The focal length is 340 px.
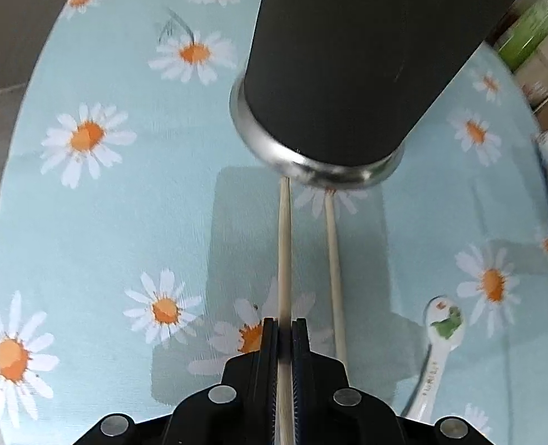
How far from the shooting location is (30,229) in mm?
155

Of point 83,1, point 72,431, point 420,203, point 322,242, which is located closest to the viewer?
point 72,431

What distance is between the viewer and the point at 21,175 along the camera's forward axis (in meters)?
0.165

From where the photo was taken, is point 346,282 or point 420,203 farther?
point 420,203

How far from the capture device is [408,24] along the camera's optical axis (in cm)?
10.2

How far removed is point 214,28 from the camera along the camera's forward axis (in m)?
0.239

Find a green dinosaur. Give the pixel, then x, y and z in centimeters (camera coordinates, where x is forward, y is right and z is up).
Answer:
(444, 334), at (17.2, 9.7, -6.3)

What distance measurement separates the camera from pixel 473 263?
197 mm

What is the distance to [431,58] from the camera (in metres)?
0.116

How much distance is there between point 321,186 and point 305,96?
59 millimetres

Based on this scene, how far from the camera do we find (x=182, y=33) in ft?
0.759

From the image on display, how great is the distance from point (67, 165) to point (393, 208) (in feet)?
0.645

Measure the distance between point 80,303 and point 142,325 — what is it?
0.034 m

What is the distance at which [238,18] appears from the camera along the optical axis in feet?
0.817

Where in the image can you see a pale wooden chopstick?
[282, 250]

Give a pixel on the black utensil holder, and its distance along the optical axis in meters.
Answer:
(374, 28), 0.107 meters

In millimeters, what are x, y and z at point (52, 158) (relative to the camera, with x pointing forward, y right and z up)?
(173, -133, 40)

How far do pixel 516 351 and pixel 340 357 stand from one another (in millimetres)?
134

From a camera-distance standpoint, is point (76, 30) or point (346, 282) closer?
point (346, 282)

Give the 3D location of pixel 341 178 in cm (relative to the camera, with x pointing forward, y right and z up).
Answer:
(19.5, 3.9, 2.6)
